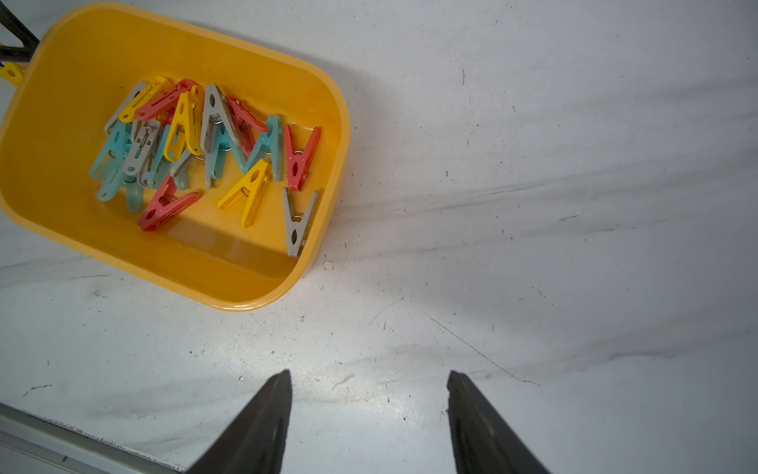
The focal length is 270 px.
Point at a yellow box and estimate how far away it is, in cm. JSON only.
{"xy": [225, 264], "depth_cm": 23.3}
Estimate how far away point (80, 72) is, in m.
0.224
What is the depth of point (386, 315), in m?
0.226
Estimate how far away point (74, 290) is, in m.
0.245
